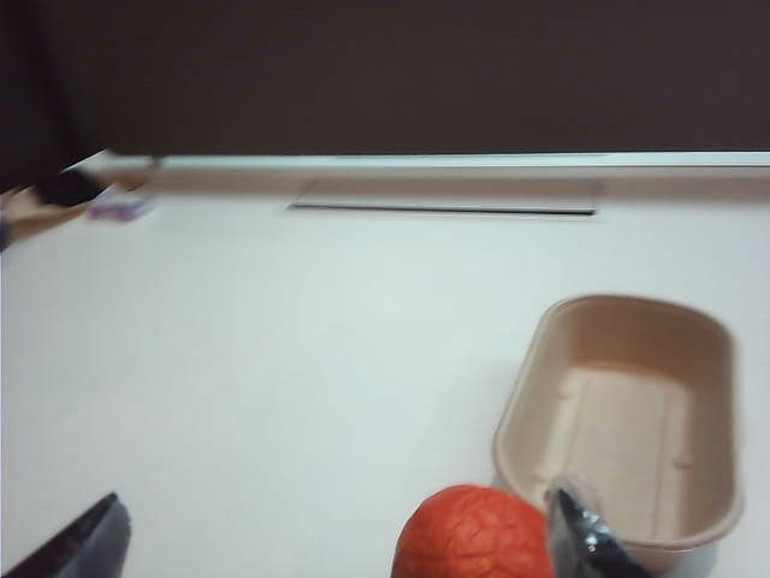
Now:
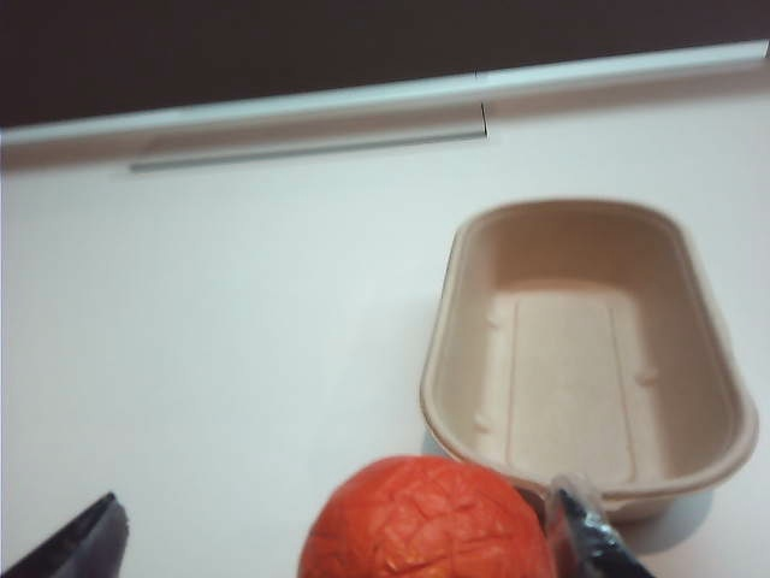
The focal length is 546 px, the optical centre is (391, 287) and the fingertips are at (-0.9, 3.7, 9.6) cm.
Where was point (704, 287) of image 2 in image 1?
[737, 395]
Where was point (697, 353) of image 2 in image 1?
[719, 449]
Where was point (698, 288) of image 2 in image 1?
[732, 395]
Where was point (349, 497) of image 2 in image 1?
[435, 506]
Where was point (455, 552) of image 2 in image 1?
[499, 551]
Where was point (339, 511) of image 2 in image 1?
[428, 513]
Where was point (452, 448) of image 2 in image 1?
[512, 489]
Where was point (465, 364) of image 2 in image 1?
[532, 425]
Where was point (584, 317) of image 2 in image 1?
[643, 401]
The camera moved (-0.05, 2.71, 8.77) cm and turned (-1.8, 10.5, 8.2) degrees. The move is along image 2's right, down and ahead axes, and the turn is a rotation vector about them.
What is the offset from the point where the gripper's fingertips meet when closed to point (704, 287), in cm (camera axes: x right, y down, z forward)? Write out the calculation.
In image 1: (737, 395)
Lens distortion: small
Corrected for the turn = (737, 395) rotated by (1.8, -10.5, -8.2) degrees = (618, 329)
Parallax in x = 618 − 704 = -86 px
Pixels from centre = 618 − 391 = 227 px
Depth = (focal length × move right − pixels from centre × move ahead) / parallax = (546 × (-0.05) − 227 × 8.77) / (-86) = (-27.3 − 1990.79) / (-86) = -2018.09 / (-86) = 23.5 cm
Right of the camera ≈ 13.3 cm
Down from the camera ≈ 0.0 cm
From the fingertips = (right, down, depth) − fingertips = (13.3, 0.0, 23.5) − (-0.9, 3.7, 9.6) = (14.2, -3.7, 13.9) cm
Is that point where the fingertips would close? no
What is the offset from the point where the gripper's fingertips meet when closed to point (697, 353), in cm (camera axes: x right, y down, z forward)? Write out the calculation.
In image 1: (719, 449)
Lens distortion: small
Corrected for the turn = (719, 449) rotated by (1.8, -10.5, -8.2) degrees = (610, 380)
Parallax in x = 610 − 697 = -87 px
Pixels from centre = 610 − 391 = 219 px
Depth = (focal length × move right − pixels from centre × move ahead) / parallax = (546 × (-0.05) − 219 × 8.77) / (-87) = (-27.3 − 1920.63) / (-87) = -1947.93 / (-87) = 22.4 cm
Right of the camera ≈ 12.4 cm
Down from the camera ≈ 2.7 cm
From the fingertips = (right, down, depth) − fingertips = (12.4, 2.7, 22.4) − (-0.9, 3.7, 9.6) = (13.3, -1.0, 12.8) cm
Is that point where the fingertips would close? no
